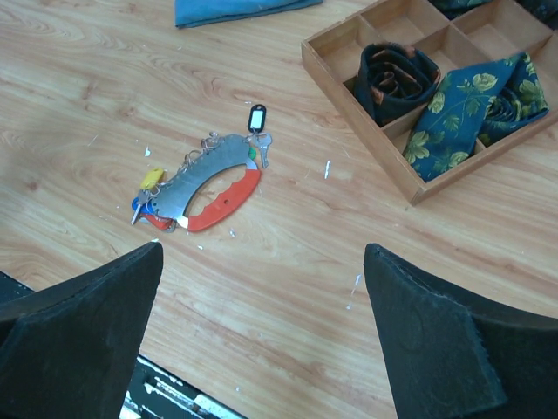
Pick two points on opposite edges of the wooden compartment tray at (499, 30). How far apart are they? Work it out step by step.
Physical size ≈ 26.3 cm
Opposite edges: (351, 127), (535, 20)
Apparent size = √((535 − 351)² + (127 − 20)²) = 213 px
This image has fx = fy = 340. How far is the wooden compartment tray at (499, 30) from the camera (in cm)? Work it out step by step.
Depth = focal length × physical size / apparent size = 340 × 26.3 / 213 = 42.0 cm
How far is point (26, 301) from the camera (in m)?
0.083
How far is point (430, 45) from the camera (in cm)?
45.3
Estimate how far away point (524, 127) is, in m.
0.370
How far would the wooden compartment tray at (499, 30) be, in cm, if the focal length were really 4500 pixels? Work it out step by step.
Depth = focal length × physical size / apparent size = 4500 × 26.3 / 213 = 555.6 cm
